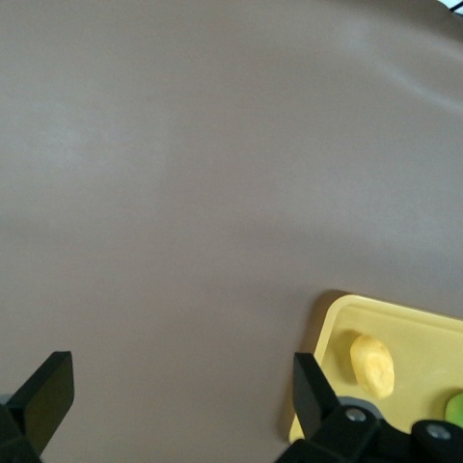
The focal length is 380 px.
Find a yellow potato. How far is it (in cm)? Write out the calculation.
Pixel: (370, 357)
Edge pixels: (363, 335), (384, 398)
Size in the image = √((384 - 363)² + (398 - 335)²) = 66 px
Physical size ≈ 9.1 cm
Distance = focal length × physical size / size in the image = 380 × 9.1 / 66 = 52.4 cm
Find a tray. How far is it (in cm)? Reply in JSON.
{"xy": [446, 356], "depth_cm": 56.3}
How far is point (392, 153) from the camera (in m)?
0.526
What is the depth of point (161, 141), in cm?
52.0
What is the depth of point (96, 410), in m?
0.571
